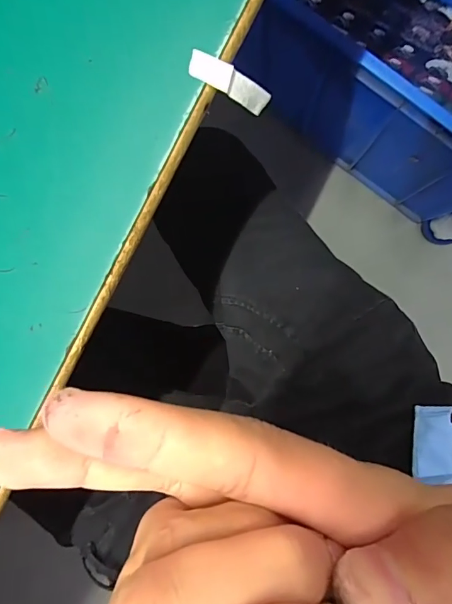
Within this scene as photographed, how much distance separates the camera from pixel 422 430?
34.3 cm

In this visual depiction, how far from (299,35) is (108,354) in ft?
1.776

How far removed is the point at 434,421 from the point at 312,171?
701mm

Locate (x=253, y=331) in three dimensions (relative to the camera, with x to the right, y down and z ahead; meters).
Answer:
(0.027, 0.029, 0.420)

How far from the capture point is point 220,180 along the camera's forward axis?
404 millimetres

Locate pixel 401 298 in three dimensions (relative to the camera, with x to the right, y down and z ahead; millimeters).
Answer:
(399, -8, 965)

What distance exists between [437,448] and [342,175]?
0.712 meters

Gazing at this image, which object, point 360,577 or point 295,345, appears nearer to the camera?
point 360,577

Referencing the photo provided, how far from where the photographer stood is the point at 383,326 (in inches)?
16.00

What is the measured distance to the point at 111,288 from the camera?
0.217 meters

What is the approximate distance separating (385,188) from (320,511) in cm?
91.7

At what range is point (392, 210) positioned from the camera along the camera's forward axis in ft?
3.012

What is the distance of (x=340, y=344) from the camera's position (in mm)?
384

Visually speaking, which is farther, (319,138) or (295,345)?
(319,138)

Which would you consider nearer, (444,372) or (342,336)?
(342,336)

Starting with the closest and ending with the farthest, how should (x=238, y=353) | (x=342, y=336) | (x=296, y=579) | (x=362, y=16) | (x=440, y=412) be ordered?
(x=296, y=579), (x=440, y=412), (x=342, y=336), (x=238, y=353), (x=362, y=16)

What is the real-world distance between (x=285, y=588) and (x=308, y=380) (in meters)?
0.307

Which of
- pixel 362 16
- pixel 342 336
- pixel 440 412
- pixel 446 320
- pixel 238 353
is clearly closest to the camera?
pixel 440 412

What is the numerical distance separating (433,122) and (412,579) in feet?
2.100

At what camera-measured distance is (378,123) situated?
71.1 centimetres

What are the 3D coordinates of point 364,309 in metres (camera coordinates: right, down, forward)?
(0.133, 0.008, 0.408)

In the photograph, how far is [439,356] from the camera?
38.02 inches

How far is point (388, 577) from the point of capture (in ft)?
0.269
